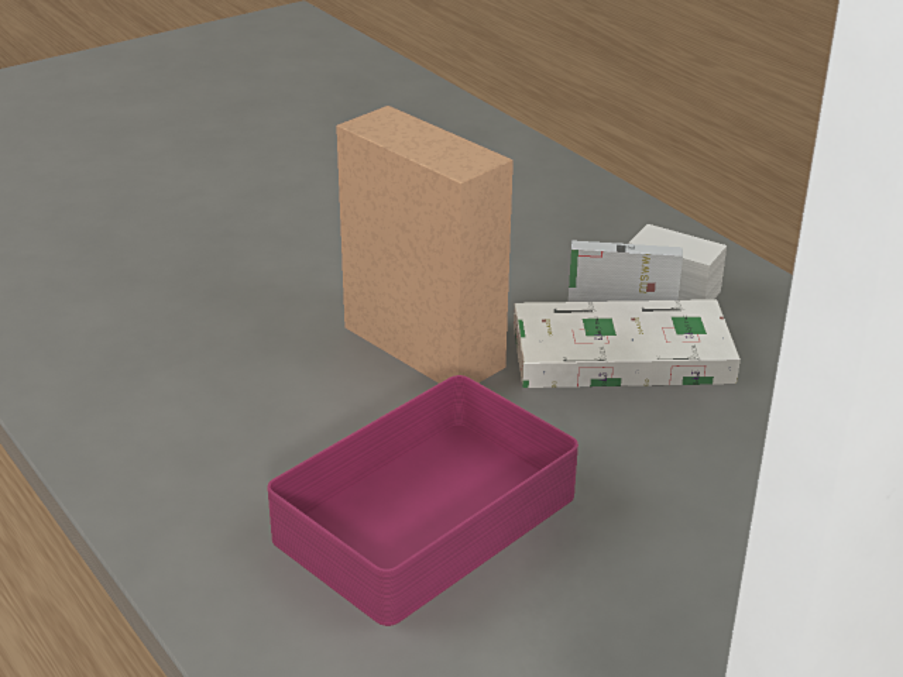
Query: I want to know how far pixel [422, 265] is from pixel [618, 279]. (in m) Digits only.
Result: 0.19
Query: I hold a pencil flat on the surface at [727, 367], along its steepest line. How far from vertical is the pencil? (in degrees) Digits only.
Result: 1
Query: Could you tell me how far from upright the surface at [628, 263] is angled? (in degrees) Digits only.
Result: 0
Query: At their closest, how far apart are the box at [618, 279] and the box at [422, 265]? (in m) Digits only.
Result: 0.10
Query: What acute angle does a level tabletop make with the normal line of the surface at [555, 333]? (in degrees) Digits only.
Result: 90
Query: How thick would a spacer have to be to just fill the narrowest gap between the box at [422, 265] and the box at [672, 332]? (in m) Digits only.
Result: 0.01
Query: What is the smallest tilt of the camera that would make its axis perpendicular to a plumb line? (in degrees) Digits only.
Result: 33
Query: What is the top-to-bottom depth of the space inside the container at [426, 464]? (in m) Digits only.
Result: 0.04
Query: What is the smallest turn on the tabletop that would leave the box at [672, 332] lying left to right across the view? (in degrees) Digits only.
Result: 3
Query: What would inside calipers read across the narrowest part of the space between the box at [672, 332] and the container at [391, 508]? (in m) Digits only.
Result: 0.07
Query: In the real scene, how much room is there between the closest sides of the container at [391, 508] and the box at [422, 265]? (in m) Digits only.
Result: 0.04
